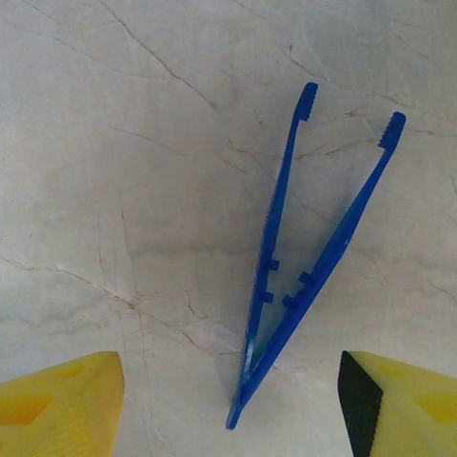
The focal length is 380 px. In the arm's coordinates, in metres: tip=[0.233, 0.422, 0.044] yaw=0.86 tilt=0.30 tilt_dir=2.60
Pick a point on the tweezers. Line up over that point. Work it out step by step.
Tweezers: pixel (310, 276)
Where the gripper would land: (234, 326)
Offset right in the picture ~ 0.023 m
Offset up in the picture ~ 0.017 m
Picture right, in the arm's axes = (cos(yaw), sin(yaw)) = (cos(0.86), sin(0.86)) = (0.652, 0.758)
Picture up, in the arm's axes = (-sin(yaw), cos(yaw)) = (-0.758, 0.652)
Move = offset right * picture right + offset up * picture up = 0.023 * (0.652, 0.758) + 0.017 * (-0.758, 0.652) = (0.002, 0.029) m
New position = tip + move = (0.233, 0.422) + (0.002, 0.029) = (0.235, 0.451) m
Length of the move = sqrt(0.002**2 + 0.029**2) = 0.029 m
Lined up before the move (within 0.02 m)? 0.029 >= 0.02, so no
